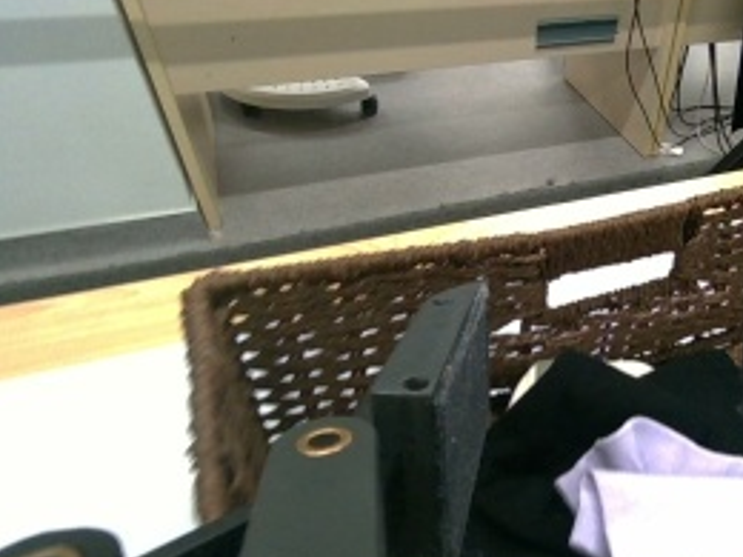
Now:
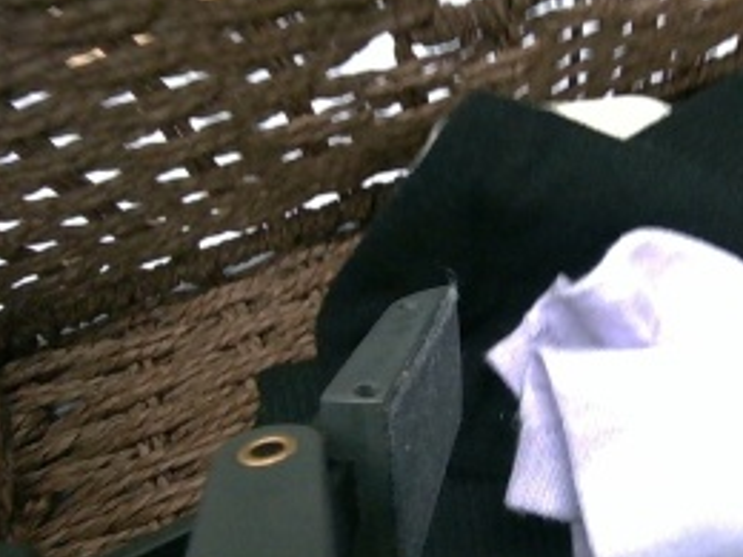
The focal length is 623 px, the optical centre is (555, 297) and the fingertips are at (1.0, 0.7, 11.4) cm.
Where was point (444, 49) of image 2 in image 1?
[543, 328]
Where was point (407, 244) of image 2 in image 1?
[528, 416]
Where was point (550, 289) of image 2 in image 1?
[591, 448]
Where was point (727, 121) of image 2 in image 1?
[684, 375]
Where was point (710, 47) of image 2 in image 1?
[677, 339]
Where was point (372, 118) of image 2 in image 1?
[503, 357]
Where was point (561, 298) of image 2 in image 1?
[597, 447]
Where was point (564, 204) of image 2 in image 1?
[603, 402]
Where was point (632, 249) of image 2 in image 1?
[634, 423]
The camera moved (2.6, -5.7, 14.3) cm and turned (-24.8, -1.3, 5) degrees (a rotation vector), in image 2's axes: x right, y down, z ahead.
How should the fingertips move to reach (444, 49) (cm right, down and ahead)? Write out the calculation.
In image 1: (543, 328)
Lens distortion: small
Corrected for the turn = (543, 328) rotated by (24.8, 1.3, -5) degrees = (547, 47)
Parallax in x = 547 - 444 = 103 px
Pixels from centre = 547 - 555 = -8 px
Depth = (focal length * move right - pixels from centre * move ahead) / parallax = (623 * 2.6 - (-8) * 14.3) / 103 = (1619.8 - (-114.4)) / 103 = 1734.2 / 103 = 16.8 cm
Right of the camera = (x - centre x) * depth / focal length = (444 - 555) * 16.8 / 623 = -3.0 cm
Down from the camera = (y - centre y) * depth / focal length = (49 - 297) * 16.8 / 623 = -6.7 cm
From the fingertips = (right, down, depth) - fingertips = (-3.0, -6.7, 16.8) - (1.0, 0.7, 11.4) = (-4.0, -7.4, 5.4) cm
Would the fingertips close on that exact spot? no
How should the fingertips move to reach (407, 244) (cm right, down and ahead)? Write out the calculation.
In image 1: (528, 416)
Lens distortion: small
Corrected for the turn = (528, 416) rotated by (24.8, 1.3, -5) degrees = (541, 144)
Parallax in x = 541 - 407 = 134 px
Pixels from centre = 541 - 555 = -14 px
Depth = (focal length * move right - pixels from centre * move ahead) / parallax = (623 * 2.6 - (-14) * 14.3) / 134 = (1619.8 - (-200.2)) / 134 = 1820 / 134 = 13.6 cm
Right of the camera = (x - centre x) * depth / focal length = (407 - 555) * 13.6 / 623 = -3.2 cm
Down from the camera = (y - centre y) * depth / focal length = (244 - 297) * 13.6 / 623 = -1.2 cm
From the fingertips = (right, down, depth) - fingertips = (-3.2, -1.2, 13.6) - (1.0, 0.7, 11.4) = (-4.2, -1.9, 2.2) cm
Would the fingertips close on that exact spot? no
